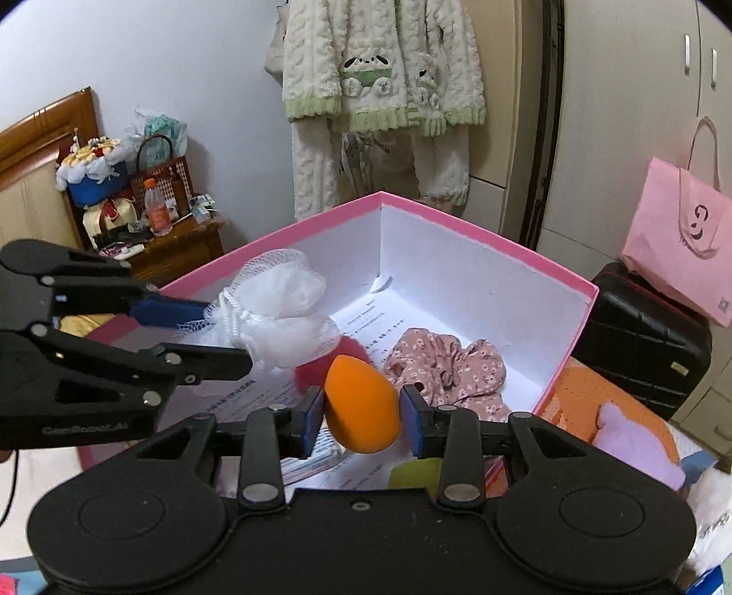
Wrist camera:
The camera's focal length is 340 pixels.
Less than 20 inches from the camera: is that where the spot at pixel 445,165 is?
no
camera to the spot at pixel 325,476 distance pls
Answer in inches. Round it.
8
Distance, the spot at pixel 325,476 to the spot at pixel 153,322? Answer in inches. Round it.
6
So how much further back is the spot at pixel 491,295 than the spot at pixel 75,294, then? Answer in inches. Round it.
5
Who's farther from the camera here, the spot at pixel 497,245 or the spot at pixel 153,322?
spot at pixel 497,245
